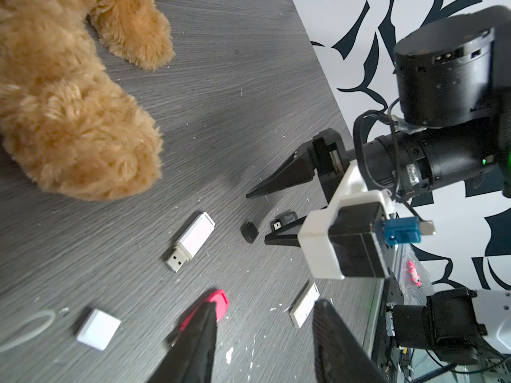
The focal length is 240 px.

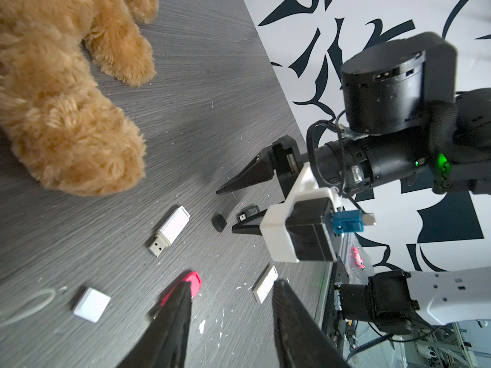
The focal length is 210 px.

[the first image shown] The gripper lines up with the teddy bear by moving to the left.
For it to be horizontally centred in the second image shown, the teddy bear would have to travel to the right.
